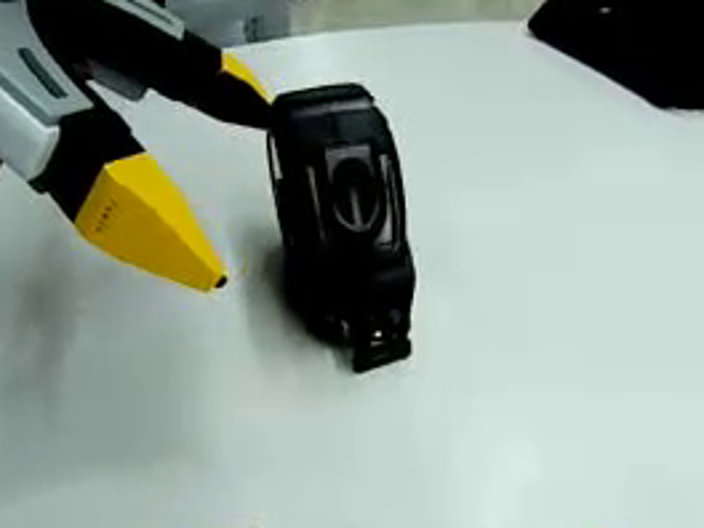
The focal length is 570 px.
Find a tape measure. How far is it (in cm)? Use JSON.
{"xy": [345, 220], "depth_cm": 20.2}
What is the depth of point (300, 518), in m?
0.167
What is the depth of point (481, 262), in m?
0.272
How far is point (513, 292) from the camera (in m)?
0.257
